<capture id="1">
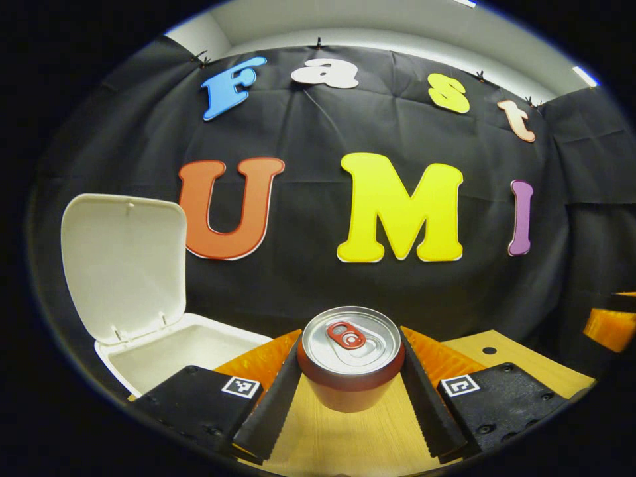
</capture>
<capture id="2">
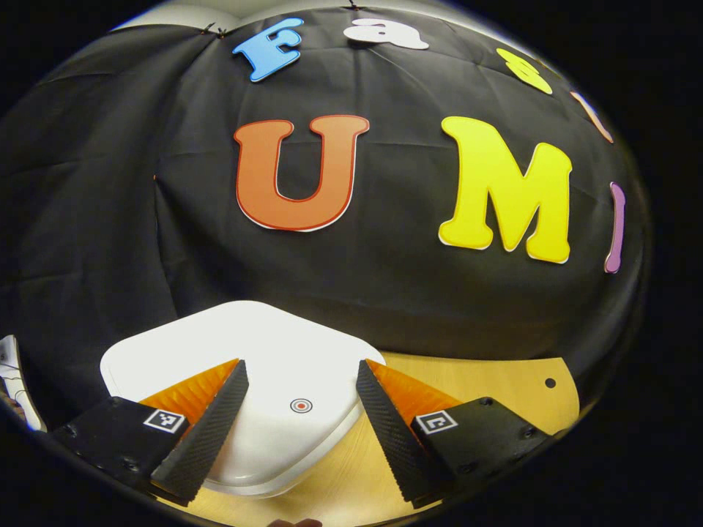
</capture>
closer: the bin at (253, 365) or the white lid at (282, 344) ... The bin
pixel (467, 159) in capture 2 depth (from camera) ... 0.383 m
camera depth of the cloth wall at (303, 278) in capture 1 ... 0.499 m
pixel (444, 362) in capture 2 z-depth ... 0.536 m
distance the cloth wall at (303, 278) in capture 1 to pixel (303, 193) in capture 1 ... 0.233 m
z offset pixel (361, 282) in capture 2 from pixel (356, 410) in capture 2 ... 0.350 m
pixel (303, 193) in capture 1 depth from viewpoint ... 0.510 m
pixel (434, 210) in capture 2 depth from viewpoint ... 0.422 m
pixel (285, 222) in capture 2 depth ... 0.458 m
